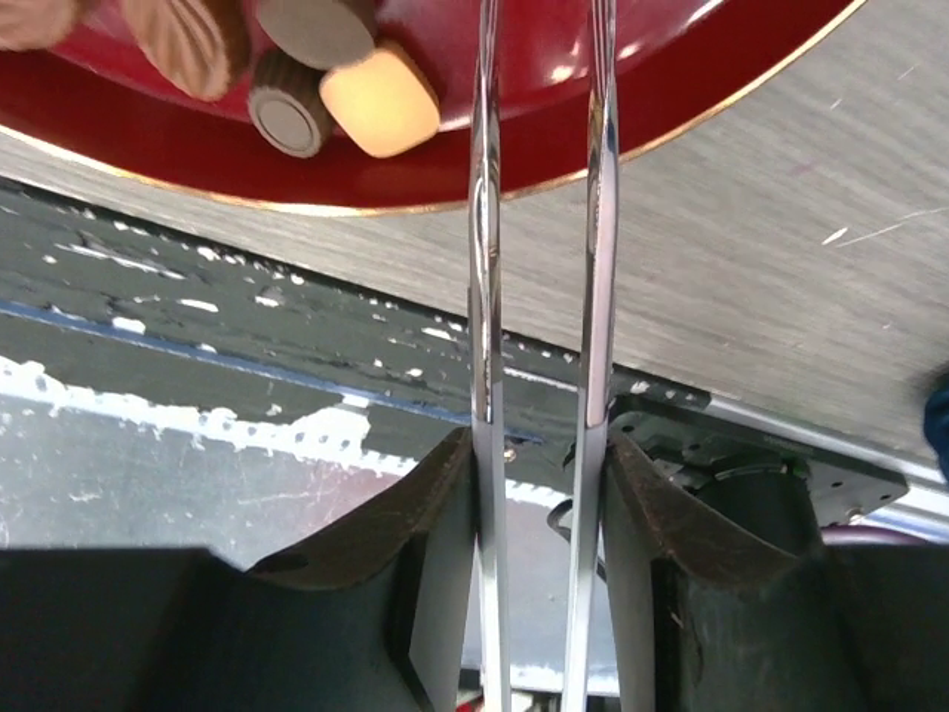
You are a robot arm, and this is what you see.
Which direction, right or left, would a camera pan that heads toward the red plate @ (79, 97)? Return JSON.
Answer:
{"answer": "left"}
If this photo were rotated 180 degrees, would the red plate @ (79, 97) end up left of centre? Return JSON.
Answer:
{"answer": "no"}
